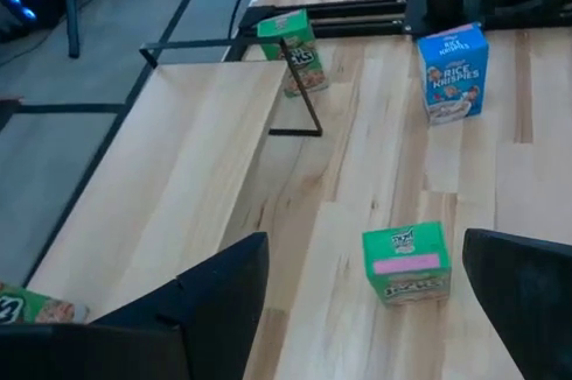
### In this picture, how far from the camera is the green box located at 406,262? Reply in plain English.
Depth: 12.7 in.

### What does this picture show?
A black gripper is above a light wooden surface with several small green boxes, a blue Rice Krispies box and a raised wooden shelf with a black metal frame.

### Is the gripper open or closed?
The gripper is open.

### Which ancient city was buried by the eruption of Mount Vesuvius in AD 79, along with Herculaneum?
Pompeii

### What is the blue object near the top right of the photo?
A small Rice Krispies cereal box

